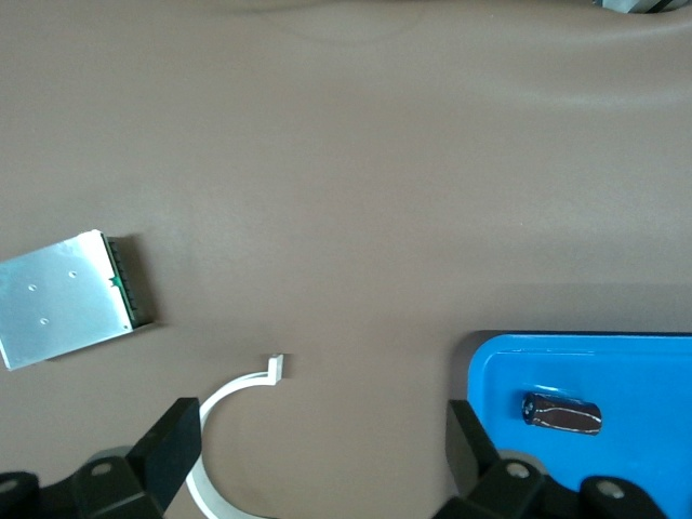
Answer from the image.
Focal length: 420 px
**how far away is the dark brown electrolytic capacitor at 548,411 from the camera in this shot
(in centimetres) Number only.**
38

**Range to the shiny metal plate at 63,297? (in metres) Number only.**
0.39

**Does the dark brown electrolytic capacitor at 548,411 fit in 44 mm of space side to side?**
Yes.

